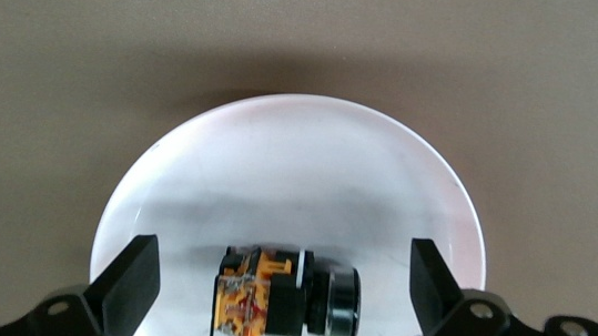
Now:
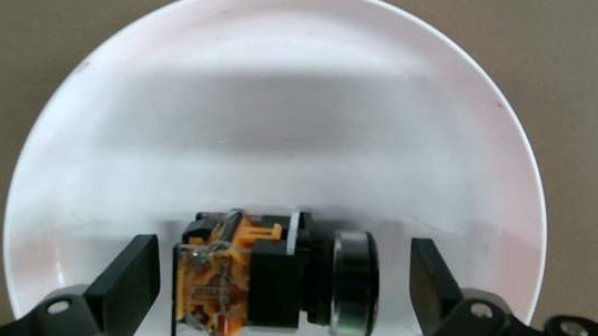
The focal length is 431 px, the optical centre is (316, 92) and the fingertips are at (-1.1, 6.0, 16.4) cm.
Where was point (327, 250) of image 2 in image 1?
[324, 281]
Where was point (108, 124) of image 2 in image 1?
[168, 185]
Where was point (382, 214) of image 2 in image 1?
[365, 253]
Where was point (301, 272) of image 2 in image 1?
[306, 299]
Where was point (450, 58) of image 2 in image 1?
[420, 147]
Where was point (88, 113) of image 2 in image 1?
[155, 178]
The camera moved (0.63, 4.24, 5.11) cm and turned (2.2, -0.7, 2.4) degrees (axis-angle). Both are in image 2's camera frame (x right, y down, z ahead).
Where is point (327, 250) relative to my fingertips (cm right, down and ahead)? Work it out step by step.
Same point in image 1: (324, 281)
Lens distortion: small
With the camera's turn undone = (324, 281) rotated by (-2.2, 0.7, -2.4) degrees = (338, 301)
Parallax in y = 301 − 250 = 51 px
Pixels from centre = 301 − 92 = 209 px
Depth = (focal length × move down − pixels from centre × move ahead) / parallax = (431 × 4.24 − 209 × 5.11) / 51 = (1827.44 − 1067.99) / 51 = 759.45 / 51 = 14.9 cm
Right of the camera = (x − centre x) × depth / focal length = (327 − 316) × 14.9 / 431 = 0.4 cm
Down from the camera = (y − centre y) × depth / focal length = (250 − 92) × 14.9 / 431 = 5.5 cm
Offset = (right, down, depth) − fingertips = (0.4, 5.5, 14.9) − (-1.1, 6.0, 16.4) = (1.5, -0.5, -1.5) cm
Is that point where the fingertips would close? yes
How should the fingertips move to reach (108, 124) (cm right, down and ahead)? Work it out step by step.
Same point in image 1: (168, 185)
Lens distortion: small
With the camera's turn undone = (168, 185) rotated by (-2.2, 0.7, -2.4) degrees = (177, 208)
Parallax in y = 208 − 124 = 84 px
Pixels from centre = 208 − 92 = 116 px
Depth = (focal length × move down − pixels from centre × move ahead) / parallax = (431 × 4.24 − 116 × 5.11) / 84 = (1827.44 − 592.76) / 84 = 1234.68 / 84 = 14.7 cm
Right of the camera = (x − centre x) × depth / focal length = (108 − 316) × 14.7 / 431 = -7.1 cm
Down from the camera = (y − centre y) × depth / focal length = (124 − 92) × 14.7 / 431 = 1.1 cm
Offset = (right, down, depth) − fingertips = (-7.1, 1.1, 14.7) − (-1.1, 6.0, 16.4) = (-6.0, -4.9, -1.7) cm
Is that point where the fingertips would close? no
